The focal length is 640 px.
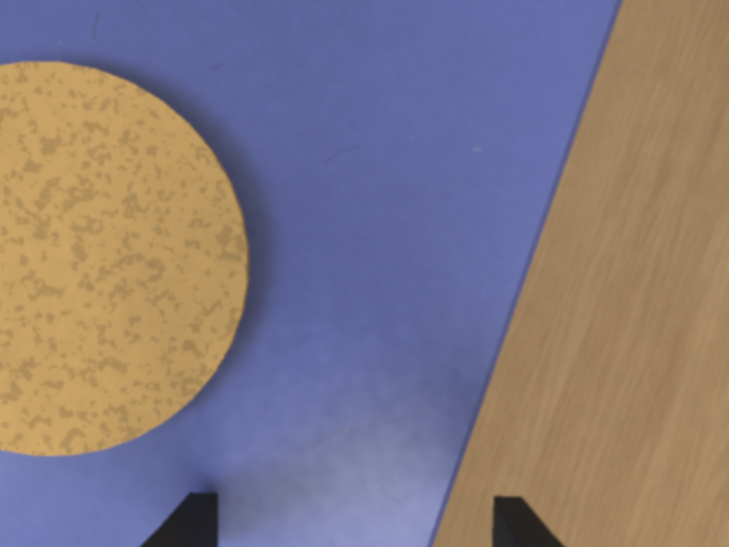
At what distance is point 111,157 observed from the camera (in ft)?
0.458

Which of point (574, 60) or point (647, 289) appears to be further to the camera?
point (647, 289)

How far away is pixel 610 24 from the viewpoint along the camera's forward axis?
0.488 feet

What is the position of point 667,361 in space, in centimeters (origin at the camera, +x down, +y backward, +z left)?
(12.7, -91.7, -43.8)

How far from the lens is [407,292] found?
5.91 inches

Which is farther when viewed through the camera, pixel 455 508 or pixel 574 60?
pixel 455 508

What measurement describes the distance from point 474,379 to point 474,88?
0.225 ft

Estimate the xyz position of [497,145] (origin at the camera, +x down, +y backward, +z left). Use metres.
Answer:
(-0.030, -0.149, -0.031)

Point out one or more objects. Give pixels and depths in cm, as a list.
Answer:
- coaster [100,260]: 14.1 cm

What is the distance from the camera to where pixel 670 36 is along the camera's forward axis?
88.6cm

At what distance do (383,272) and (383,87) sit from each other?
1.68 inches

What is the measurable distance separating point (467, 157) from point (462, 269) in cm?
2.6

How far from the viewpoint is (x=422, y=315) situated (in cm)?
15.1

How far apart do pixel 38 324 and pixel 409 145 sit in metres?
0.093

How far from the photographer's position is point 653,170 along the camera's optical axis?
898 mm

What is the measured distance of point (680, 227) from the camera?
90.5 centimetres

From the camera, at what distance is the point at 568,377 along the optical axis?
913 millimetres
